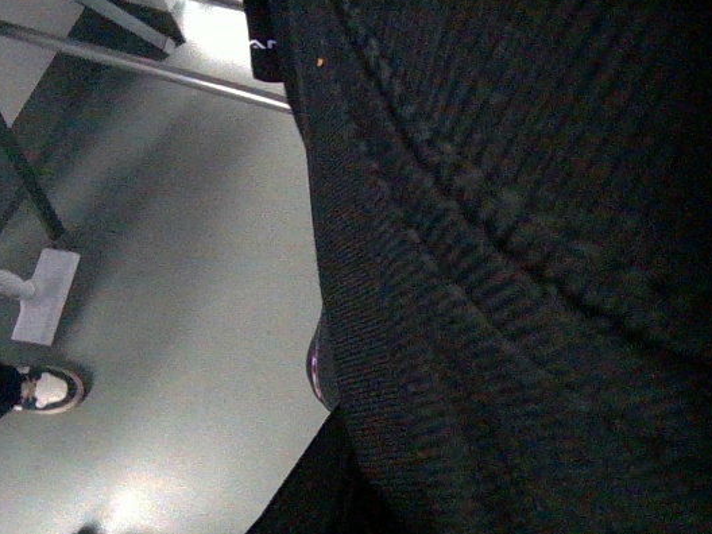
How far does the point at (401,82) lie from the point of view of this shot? 64 millimeters
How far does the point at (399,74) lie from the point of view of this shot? 64 millimeters
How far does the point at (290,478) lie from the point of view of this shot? 70 millimeters
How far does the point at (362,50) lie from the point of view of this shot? 68 millimeters
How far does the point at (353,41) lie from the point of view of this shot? 69 millimeters
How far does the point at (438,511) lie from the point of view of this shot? 67 millimeters
